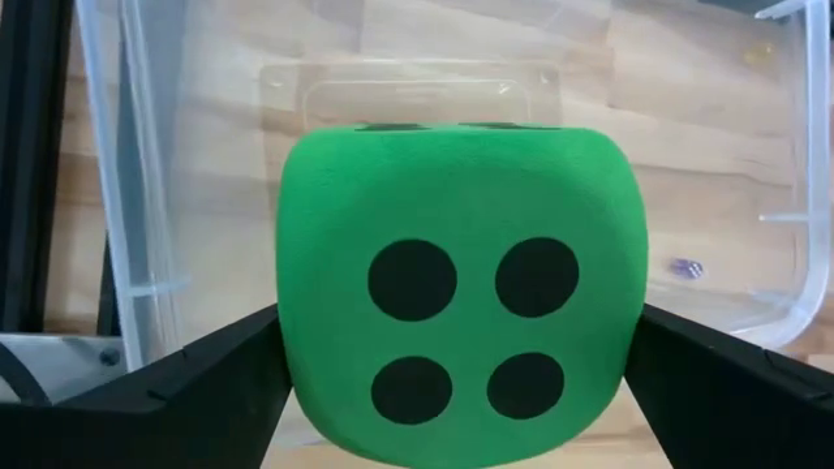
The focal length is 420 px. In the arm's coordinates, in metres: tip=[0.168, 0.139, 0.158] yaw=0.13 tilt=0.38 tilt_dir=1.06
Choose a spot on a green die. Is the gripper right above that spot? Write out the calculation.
Green die: pixel (459, 285)
Where the gripper would land: (459, 311)
Gap right in the picture ≈ -0.009 m
Gap up in the picture ≈ 0.011 m
Picture right, in the arm's axes = (cos(yaw), sin(yaw)) = (cos(0.13), sin(0.13)) = (0.992, 0.130)
Picture up, in the arm's axes = (-sin(yaw), cos(yaw)) = (-0.130, 0.992)
Move = gap right · picture right + gap up · picture up = -0.009 · (0.992, 0.130) + 0.011 · (-0.130, 0.992) = (-0.010, 0.010) m
Target = tip + move = (0.168, 0.139) + (-0.010, 0.010) = (0.158, 0.149) m
Length of the move = √((-0.010)² + 0.010²) = 0.014 m
Lined up (within 0.02 m)? 0.014 < 0.02, so yes
